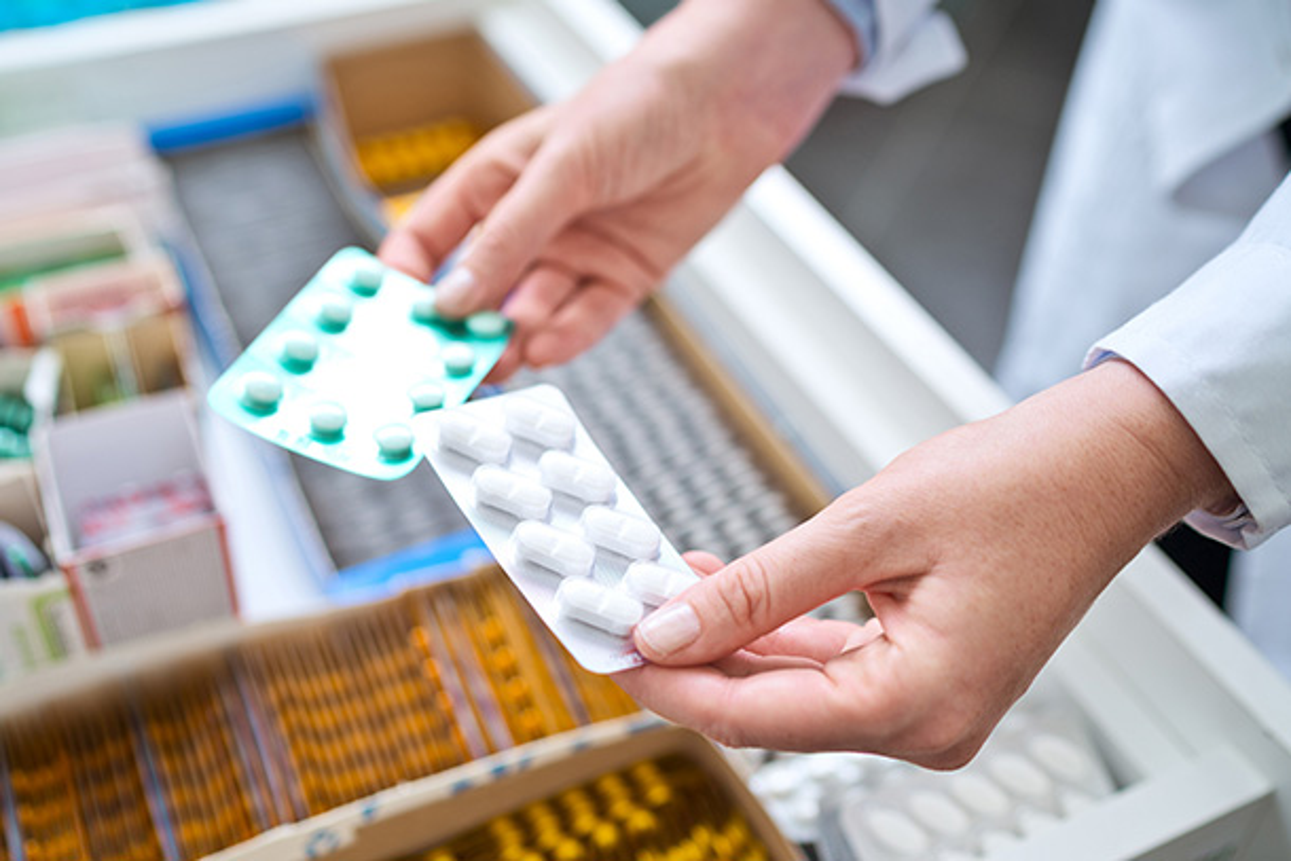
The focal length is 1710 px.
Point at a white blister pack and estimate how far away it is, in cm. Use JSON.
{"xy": [555, 519], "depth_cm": 41.8}
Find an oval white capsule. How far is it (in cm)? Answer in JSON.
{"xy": [599, 606], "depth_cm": 39.6}
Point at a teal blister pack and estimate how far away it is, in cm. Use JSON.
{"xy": [356, 367], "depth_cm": 46.2}
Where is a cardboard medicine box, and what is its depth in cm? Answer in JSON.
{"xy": [134, 519], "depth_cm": 55.0}
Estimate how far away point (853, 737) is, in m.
0.38
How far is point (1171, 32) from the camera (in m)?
0.61
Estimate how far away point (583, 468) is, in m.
0.42
